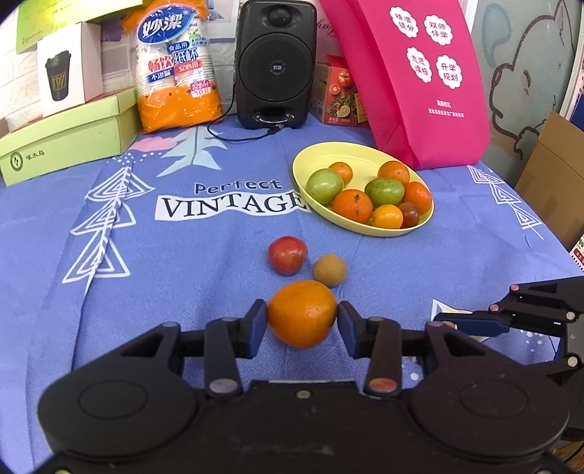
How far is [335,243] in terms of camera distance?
25.8 centimetres

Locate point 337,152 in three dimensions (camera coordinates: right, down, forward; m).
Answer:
(0.052, -0.129, 0.378)

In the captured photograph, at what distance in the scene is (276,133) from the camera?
0.412 metres

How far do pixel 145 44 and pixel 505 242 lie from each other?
0.608 meters

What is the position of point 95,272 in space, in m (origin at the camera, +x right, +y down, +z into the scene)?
(-0.182, 0.028, 0.188)

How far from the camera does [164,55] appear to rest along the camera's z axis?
0.320 metres

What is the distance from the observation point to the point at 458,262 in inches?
10.03

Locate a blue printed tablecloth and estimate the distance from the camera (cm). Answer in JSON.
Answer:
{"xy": [146, 277], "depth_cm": 19.8}

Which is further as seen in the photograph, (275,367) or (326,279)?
(326,279)

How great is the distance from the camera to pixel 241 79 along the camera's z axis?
36.1cm

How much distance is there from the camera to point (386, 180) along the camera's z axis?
0.955ft

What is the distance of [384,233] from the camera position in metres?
0.264

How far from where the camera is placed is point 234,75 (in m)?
0.365

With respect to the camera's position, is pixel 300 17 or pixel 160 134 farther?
pixel 160 134

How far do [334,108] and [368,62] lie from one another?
0.114 metres

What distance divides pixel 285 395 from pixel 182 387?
26 mm

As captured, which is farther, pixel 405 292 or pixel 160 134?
pixel 160 134

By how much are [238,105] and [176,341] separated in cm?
41.0

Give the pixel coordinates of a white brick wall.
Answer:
[15,73]
